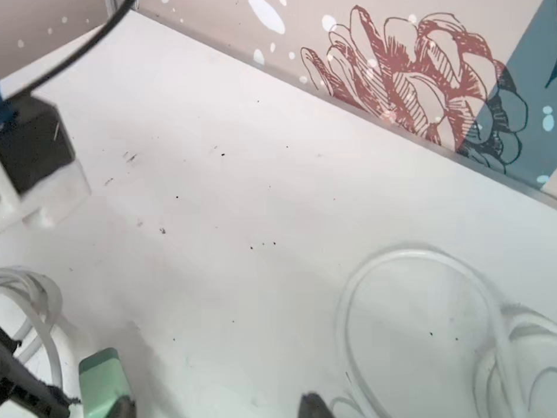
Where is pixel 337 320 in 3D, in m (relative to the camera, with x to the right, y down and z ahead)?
(0.044, 0.082, 0.332)

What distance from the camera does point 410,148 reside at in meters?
0.463

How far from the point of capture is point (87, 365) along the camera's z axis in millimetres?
248

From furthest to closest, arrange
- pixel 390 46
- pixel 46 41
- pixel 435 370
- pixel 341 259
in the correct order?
pixel 46 41, pixel 390 46, pixel 341 259, pixel 435 370

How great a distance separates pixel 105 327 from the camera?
30.1 centimetres

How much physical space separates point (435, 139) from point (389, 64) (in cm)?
10.0

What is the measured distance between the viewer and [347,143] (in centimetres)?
45.8

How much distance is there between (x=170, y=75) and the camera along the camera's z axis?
499 millimetres

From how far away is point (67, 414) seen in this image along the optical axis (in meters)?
0.185

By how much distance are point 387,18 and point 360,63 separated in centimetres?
5.8

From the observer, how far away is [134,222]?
36.1 centimetres

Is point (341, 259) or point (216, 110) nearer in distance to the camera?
point (341, 259)

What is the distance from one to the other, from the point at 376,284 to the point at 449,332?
6.1cm

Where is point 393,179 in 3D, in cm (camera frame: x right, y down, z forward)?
(11.5, -2.9, 43.3)

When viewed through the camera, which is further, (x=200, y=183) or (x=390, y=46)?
(x=390, y=46)

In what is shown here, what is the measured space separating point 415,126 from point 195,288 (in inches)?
13.04

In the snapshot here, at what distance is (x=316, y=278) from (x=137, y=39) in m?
0.416

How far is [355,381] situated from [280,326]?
0.209 ft

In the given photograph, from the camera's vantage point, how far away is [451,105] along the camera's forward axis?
475 mm

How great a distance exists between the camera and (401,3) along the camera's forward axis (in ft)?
1.436

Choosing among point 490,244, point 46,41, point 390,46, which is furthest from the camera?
point 46,41

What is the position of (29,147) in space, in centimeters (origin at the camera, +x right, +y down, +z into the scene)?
(-9.8, -2.3, 14.2)
